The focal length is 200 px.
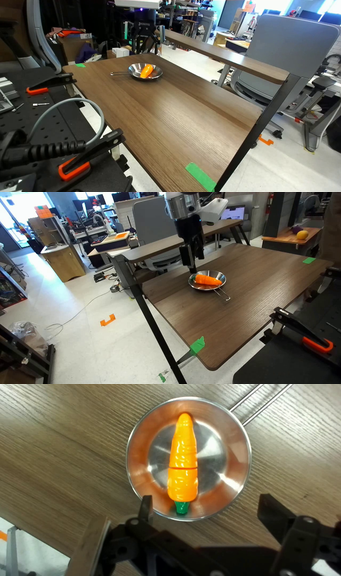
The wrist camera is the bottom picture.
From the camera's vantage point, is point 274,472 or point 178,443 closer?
point 178,443

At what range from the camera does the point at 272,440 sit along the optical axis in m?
0.224

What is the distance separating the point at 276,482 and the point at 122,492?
0.189 m

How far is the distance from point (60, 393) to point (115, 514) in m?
0.162

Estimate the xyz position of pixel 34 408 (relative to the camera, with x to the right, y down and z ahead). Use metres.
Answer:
(-0.166, -0.087, 0.239)

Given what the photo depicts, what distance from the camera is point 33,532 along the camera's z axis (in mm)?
267

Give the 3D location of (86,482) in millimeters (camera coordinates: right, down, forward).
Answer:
(-107, 3, 251)

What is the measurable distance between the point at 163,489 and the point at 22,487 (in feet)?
0.617

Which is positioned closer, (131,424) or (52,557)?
(131,424)

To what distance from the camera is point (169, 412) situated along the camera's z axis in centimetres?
21.3

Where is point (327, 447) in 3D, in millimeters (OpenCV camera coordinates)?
(178, -36, 221)

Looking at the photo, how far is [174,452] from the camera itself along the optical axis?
0.665ft

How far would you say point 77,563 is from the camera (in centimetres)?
8.3

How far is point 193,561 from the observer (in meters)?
0.076

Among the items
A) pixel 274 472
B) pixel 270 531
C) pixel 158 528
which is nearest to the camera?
pixel 270 531

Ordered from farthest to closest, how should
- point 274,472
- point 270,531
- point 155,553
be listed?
point 274,472, point 270,531, point 155,553

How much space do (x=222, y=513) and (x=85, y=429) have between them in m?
0.199

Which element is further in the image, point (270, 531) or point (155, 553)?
point (270, 531)

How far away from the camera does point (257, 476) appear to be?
235mm

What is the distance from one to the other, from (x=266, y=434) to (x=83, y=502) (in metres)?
0.240

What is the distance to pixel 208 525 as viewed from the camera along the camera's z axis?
0.836ft

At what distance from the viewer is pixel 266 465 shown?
231 mm

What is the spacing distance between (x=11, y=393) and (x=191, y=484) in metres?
0.243
